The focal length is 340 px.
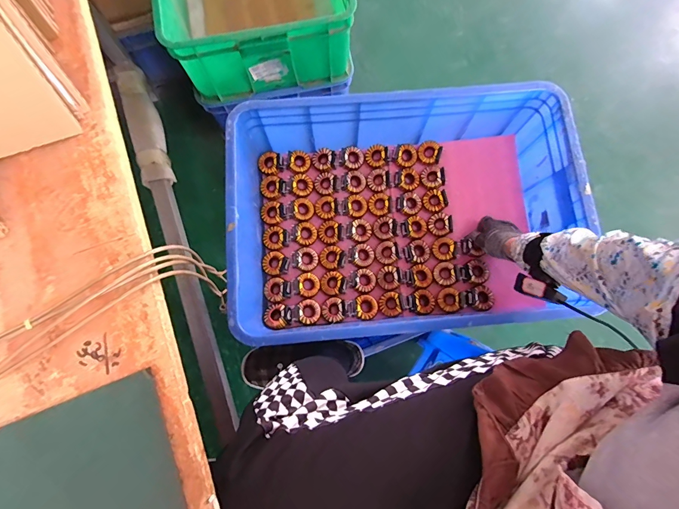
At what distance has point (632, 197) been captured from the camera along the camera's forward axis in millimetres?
1009

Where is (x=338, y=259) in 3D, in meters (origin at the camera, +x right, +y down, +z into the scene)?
(-0.001, 0.011, 0.693)

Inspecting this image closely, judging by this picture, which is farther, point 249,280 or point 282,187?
point 282,187

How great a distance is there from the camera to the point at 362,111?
62.3cm

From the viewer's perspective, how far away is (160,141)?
905mm

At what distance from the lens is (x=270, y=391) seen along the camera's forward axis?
0.386 m

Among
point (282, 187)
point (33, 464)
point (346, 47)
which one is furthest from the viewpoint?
point (346, 47)

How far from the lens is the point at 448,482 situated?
0.299 metres

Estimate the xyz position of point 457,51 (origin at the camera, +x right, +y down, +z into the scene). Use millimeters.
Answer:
(391, -673, 1128)

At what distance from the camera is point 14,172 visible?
0.983 feet

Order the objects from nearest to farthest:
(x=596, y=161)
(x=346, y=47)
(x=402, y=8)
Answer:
(x=346, y=47), (x=596, y=161), (x=402, y=8)

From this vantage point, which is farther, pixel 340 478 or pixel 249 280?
pixel 249 280

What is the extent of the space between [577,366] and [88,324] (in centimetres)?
43.4

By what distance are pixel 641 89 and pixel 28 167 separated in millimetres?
1420

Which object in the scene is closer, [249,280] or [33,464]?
[33,464]

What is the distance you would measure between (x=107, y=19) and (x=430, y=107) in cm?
83.6

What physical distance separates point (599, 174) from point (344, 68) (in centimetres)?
81.8

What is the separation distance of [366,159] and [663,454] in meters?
0.638

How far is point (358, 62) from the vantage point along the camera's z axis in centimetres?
109.0

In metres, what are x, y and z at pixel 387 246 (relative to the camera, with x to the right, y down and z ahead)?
(0.099, -0.016, 0.696)

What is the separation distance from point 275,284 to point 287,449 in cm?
40.0

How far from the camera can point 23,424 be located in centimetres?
25.8

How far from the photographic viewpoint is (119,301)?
27.9cm
